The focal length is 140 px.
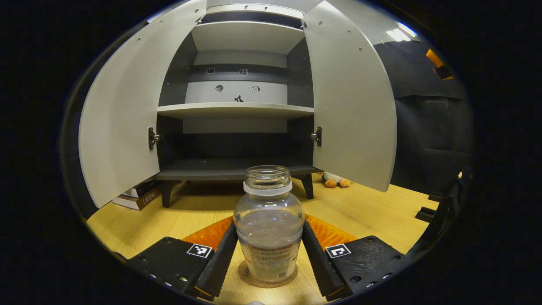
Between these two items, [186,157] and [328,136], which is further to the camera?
[186,157]

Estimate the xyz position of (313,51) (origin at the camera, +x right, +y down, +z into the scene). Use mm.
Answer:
(135, -379, 329)

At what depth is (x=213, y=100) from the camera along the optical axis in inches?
20.25

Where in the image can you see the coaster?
(267, 284)

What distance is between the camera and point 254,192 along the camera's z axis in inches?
3.90

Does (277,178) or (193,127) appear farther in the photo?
(193,127)

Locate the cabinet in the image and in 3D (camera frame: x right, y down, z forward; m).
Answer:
(236,109), at (-0.088, -0.125, 0.335)

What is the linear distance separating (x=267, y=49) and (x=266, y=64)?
0.108 metres

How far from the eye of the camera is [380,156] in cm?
18.7

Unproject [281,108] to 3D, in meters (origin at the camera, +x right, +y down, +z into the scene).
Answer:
(0.026, -0.127, 0.337)

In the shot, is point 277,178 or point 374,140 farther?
point 374,140

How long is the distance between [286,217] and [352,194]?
0.435 m

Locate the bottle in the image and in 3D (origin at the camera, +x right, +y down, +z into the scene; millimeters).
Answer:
(268, 230), at (-2, 67, 90)

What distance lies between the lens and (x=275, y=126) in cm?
59.4

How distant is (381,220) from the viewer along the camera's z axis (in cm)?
23.5

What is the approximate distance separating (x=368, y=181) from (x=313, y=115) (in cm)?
25.9

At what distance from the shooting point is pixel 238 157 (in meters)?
0.530

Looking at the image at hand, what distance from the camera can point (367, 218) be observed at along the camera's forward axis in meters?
0.263

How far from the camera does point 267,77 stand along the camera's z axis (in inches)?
22.13

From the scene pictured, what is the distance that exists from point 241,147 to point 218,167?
20.0 cm

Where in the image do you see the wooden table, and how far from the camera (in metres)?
(375, 204), 0.323 metres
